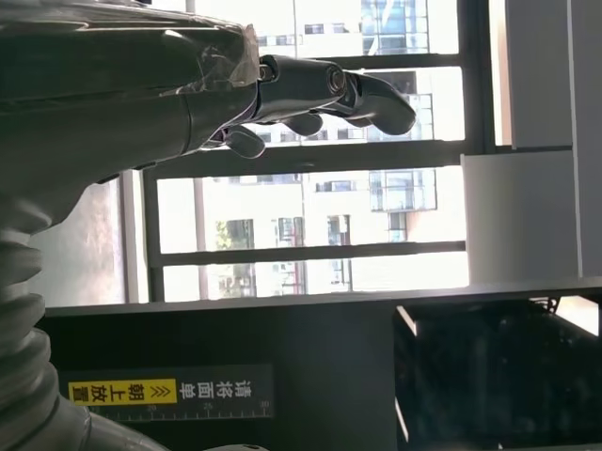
Estimate the camera's range to the surface at x=214, y=192. (Unit: feet) Leave out the unit. 6.7
Estimate the camera's range to the surface at x=293, y=272. (Unit: feet) Leave out the unit. 6.6
Estimate the camera's range to the surface at x=397, y=154. (Unit: feet) Leave out the unit. 6.4
Estimate the camera's range to the surface at x=357, y=63. (Unit: feet) Leave out the unit. 6.4
